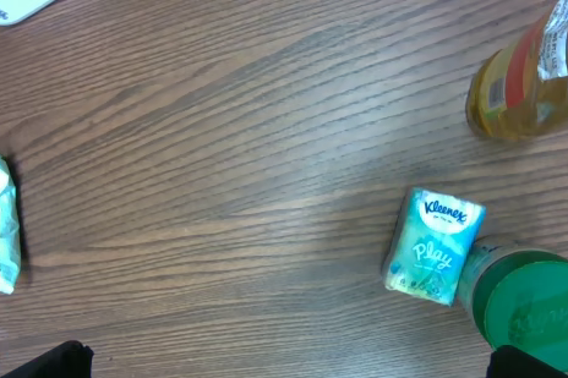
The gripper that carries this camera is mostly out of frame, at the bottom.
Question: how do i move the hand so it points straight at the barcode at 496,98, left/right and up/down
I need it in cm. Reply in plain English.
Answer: About 11.2 cm to the right and 4.0 cm up.

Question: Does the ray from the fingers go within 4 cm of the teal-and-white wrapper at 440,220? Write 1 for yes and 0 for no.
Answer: 0

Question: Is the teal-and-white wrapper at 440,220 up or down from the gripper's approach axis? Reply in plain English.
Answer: For pointing at the teal-and-white wrapper at 440,220, the required vertical shift in the gripper's own frame is down.

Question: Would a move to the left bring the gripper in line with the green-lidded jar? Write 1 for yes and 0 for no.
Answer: 0

